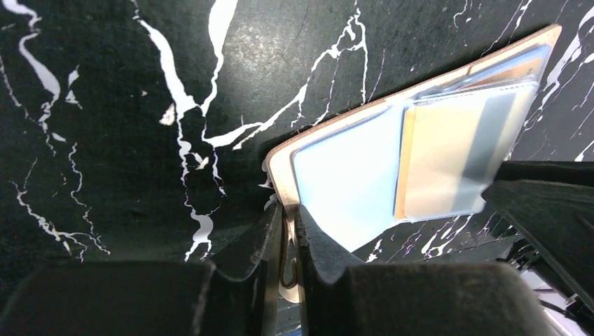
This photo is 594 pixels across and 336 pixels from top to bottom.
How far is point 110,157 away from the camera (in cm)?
10.0

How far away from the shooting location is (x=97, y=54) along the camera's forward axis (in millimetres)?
81

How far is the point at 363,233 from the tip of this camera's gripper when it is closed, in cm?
6.3

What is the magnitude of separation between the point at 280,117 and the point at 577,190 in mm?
134

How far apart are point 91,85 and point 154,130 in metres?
0.02

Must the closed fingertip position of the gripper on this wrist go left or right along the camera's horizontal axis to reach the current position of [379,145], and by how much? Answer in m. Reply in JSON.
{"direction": "right", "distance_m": 0.044}

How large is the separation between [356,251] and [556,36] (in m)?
0.16

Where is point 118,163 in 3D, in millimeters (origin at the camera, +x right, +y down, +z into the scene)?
(-59, -3, 102)

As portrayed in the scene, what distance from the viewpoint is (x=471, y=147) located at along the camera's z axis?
159 millimetres

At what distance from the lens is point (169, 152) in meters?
0.11

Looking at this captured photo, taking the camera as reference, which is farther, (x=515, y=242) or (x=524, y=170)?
(x=515, y=242)

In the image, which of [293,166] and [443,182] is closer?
[293,166]

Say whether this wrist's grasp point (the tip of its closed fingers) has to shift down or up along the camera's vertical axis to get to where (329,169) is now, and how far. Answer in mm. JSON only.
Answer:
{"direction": "up", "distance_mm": 18}

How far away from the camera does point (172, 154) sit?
108 mm

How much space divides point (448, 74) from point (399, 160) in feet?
0.15

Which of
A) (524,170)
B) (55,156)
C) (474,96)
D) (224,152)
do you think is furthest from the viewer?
(524,170)

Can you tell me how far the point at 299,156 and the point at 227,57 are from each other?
5.1cm

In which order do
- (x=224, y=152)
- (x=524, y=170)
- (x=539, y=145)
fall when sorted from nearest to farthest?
(x=224, y=152), (x=524, y=170), (x=539, y=145)

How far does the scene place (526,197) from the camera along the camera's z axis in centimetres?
14.5

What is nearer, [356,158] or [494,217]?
[356,158]

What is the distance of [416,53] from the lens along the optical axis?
0.12 m

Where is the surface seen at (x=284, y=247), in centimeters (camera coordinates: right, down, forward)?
(-0.4, 3.7, 14.5)

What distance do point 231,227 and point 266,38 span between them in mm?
87

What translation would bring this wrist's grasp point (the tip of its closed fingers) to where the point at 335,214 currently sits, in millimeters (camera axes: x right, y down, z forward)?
(26, 6, 13)

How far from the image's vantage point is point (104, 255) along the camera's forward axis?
124 millimetres

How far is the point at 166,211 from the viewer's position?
0.405 ft

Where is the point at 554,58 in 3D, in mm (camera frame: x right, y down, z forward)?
(145, -62, 165)
